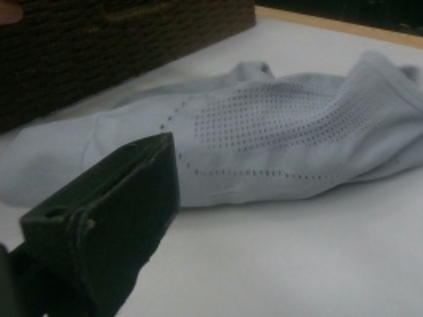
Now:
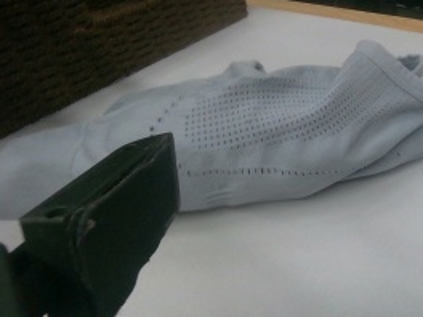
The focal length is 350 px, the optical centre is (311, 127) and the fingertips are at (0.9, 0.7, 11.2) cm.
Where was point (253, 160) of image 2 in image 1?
[259, 163]
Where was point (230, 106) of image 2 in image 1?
[239, 109]
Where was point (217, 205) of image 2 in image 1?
[220, 203]
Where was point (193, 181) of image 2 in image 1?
[199, 180]
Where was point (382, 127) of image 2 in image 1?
[384, 135]
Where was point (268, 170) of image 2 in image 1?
[273, 173]
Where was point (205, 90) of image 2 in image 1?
[215, 92]
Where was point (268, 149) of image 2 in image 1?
[274, 152]
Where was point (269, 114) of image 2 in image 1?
[277, 118]
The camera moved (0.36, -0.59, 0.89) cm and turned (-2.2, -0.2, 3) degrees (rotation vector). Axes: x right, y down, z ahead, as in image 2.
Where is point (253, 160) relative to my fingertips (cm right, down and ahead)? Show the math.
Same point in image 1: (259, 163)
Lens distortion: small
Without the rotation = (259, 163) rotated by (2.2, 0.2, -3) degrees = (262, 152)
Disparity in x = 262 - 253 = 9 px, too small to triangulate
Depth ~ 20.3 cm
Right of the camera = (x - centre x) * depth / focal length = (253 - 311) * 20.3 / 350 = -3.4 cm
Down from the camera = (y - centre y) * depth / focal length = (160 - 127) * 20.3 / 350 = 1.9 cm
Offset = (right, down, depth) - fingertips = (-3.4, 1.9, 20.3) - (0.9, 0.7, 11.2) = (-4.3, 1.2, 9.1) cm
Between the fingers? no
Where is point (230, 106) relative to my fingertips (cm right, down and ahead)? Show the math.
Same point in image 1: (239, 109)
Lens distortion: small, but the parallax is too slight for a reliable depth
Depth ~ 20.3 cm
Right of the camera = (x - centre x) * depth / focal length = (230 - 311) * 20.3 / 350 = -4.7 cm
Down from the camera = (y - centre y) * depth / focal length = (106 - 127) * 20.3 / 350 = -1.2 cm
Offset = (right, down, depth) - fingertips = (-4.7, -1.2, 20.3) - (0.9, 0.7, 11.2) = (-5.6, -1.9, 9.1) cm
Between the fingers? no
